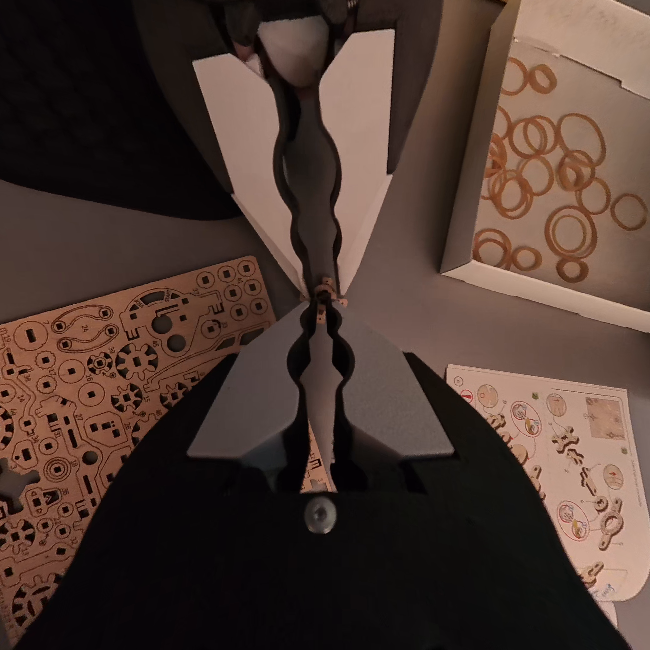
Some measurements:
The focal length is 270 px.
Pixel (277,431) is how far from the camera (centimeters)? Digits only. 6.9
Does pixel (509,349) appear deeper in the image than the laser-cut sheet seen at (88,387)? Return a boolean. True
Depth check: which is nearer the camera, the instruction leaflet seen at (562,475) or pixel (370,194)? pixel (370,194)
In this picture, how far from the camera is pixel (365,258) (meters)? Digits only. 0.179
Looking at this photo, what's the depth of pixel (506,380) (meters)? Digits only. 0.188
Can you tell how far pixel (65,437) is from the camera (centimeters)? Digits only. 15.0
